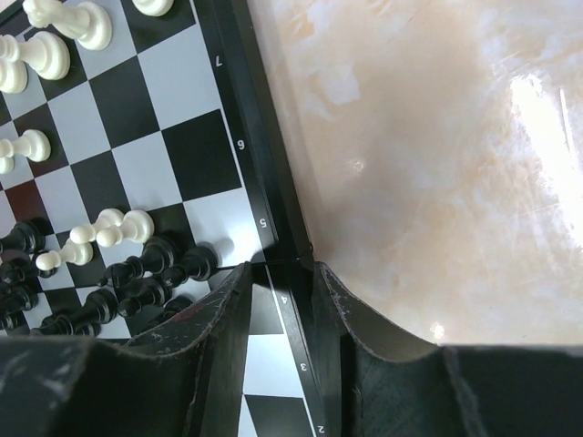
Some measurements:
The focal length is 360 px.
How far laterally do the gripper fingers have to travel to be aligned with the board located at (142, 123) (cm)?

Left by 6.4 cm

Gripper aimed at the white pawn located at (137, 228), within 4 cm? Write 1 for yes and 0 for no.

0

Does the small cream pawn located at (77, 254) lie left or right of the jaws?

Left

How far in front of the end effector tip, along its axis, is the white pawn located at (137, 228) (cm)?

~2.7 cm

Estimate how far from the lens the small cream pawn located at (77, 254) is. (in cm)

~18.9 cm

